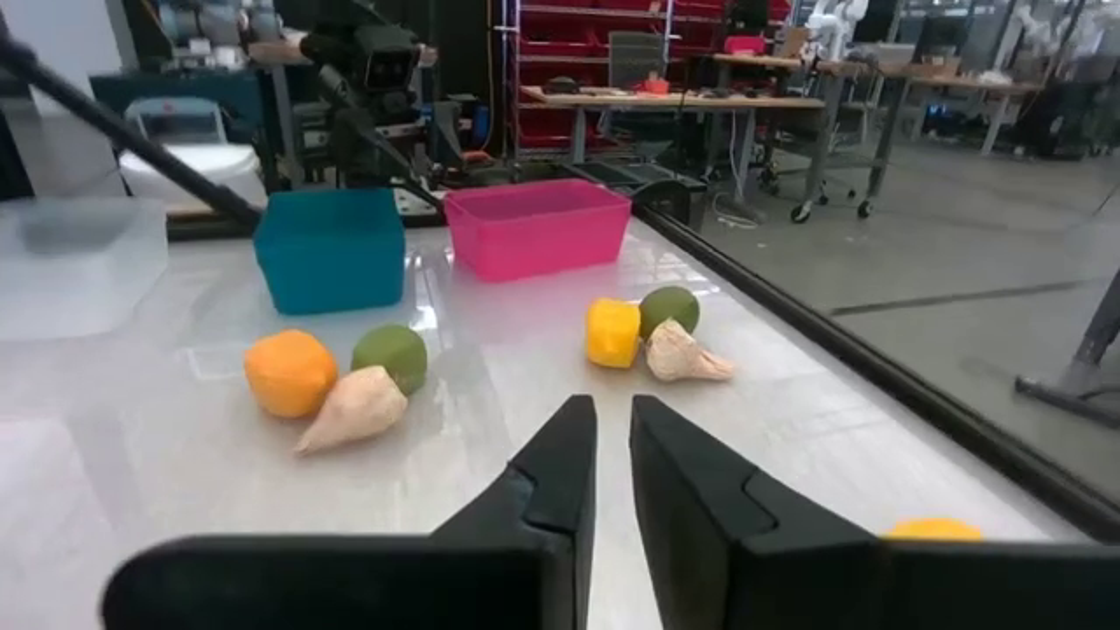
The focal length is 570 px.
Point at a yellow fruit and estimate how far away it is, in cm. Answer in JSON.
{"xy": [289, 361], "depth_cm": 35.1}
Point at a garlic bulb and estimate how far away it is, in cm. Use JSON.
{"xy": [678, 359], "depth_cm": 41.0}
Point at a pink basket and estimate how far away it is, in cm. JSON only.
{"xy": [538, 228], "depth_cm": 57.1}
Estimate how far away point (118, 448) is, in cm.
33.5
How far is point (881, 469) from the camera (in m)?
0.343
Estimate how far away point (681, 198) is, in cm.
83.1
